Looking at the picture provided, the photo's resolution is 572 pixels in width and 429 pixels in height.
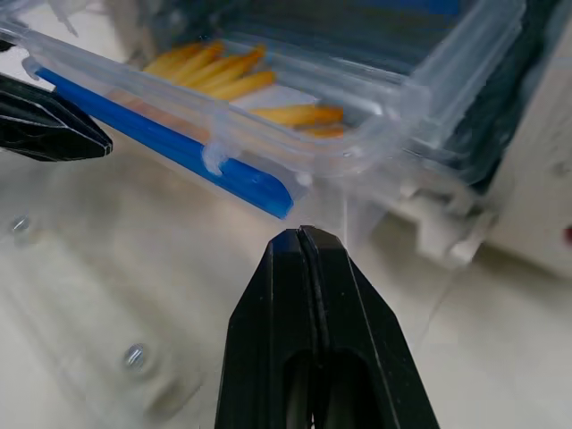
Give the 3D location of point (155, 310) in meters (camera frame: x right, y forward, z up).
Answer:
(-0.057, 0.162, -0.045)

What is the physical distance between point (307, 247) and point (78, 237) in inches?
6.79

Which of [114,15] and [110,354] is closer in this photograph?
[110,354]

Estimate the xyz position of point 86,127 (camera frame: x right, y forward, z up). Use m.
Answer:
(-0.087, 0.158, 0.039)

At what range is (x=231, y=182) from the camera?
12.0 cm

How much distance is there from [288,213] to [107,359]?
4.09 inches

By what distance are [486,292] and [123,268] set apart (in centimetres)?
17.0

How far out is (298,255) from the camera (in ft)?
0.246

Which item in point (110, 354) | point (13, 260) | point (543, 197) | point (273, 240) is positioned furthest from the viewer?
point (13, 260)

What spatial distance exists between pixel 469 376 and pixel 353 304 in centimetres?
9.4

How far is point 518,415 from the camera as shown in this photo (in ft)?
0.380

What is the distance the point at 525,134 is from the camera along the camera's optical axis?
0.108 m

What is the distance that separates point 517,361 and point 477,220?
53 millimetres

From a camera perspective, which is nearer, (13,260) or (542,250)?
(542,250)

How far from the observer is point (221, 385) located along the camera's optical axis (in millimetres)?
55

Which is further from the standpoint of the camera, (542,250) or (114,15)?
(114,15)

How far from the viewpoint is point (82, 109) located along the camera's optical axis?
165 millimetres

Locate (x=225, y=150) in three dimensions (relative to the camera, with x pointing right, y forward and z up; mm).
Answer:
(-18, 118, 21)

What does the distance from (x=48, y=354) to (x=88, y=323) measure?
1.9cm

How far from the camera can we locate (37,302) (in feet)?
0.569

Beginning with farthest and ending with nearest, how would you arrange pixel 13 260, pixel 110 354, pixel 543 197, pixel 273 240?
pixel 13 260 → pixel 110 354 → pixel 543 197 → pixel 273 240

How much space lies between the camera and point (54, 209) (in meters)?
0.219

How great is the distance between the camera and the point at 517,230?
5.11 inches
